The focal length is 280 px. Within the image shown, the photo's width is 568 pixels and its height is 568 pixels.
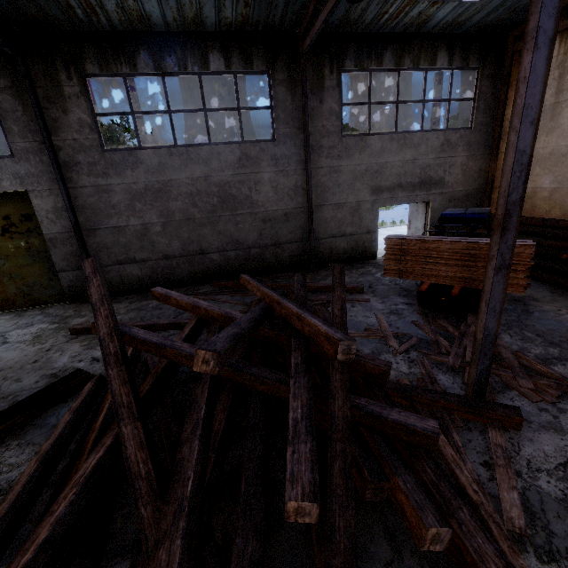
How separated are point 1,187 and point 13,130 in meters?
1.76

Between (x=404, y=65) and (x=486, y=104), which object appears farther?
(x=486, y=104)

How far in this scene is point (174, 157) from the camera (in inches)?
370

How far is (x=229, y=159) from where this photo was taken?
32.1ft

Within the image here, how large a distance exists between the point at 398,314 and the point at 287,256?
206 inches

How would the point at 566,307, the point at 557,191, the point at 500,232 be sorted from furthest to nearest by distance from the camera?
the point at 557,191
the point at 566,307
the point at 500,232

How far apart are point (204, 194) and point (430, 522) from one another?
1001 cm

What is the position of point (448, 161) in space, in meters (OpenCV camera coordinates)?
(6.67, -4.98, 11.51)

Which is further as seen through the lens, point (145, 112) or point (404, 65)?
point (404, 65)

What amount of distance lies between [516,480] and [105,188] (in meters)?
11.7

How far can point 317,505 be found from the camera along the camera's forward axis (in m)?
2.07

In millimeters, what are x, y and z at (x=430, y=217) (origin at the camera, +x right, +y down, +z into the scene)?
(6287, -2830, 12156)

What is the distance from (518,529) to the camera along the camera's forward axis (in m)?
2.82

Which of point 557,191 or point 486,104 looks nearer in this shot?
point 557,191

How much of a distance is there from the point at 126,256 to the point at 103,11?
6704mm

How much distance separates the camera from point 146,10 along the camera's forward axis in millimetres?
7469

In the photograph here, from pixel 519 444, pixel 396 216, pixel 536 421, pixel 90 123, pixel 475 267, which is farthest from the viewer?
pixel 396 216

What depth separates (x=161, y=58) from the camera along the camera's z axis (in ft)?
27.9

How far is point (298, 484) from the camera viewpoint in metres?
2.19

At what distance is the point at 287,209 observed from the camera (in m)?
10.7

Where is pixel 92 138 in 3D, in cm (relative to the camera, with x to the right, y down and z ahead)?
(-591, -449, 878)

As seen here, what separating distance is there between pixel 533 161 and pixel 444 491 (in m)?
12.6

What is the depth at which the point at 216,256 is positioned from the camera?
10727 mm
